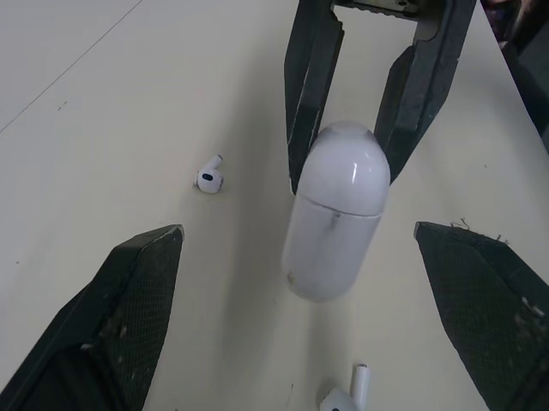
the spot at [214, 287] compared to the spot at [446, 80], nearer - The spot at [446, 80].
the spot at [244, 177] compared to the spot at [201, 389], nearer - The spot at [201, 389].
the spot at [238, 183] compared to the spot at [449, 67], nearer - The spot at [449, 67].
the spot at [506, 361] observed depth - 63 millimeters.
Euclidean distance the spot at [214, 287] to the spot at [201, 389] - 46 millimeters.
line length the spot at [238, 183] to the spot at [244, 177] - 6 millimeters.
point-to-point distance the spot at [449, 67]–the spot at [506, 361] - 73 millimeters.
